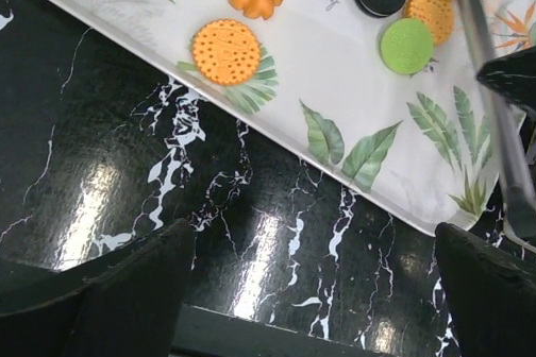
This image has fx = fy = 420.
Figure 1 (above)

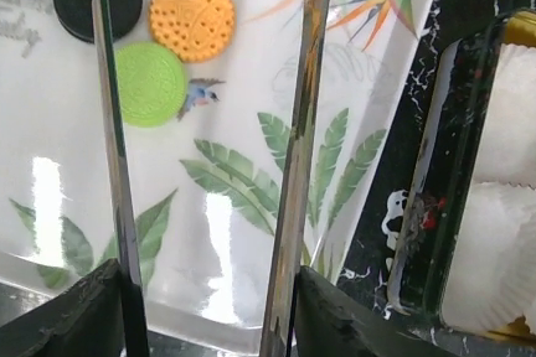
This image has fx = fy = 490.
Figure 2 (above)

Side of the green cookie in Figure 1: right.
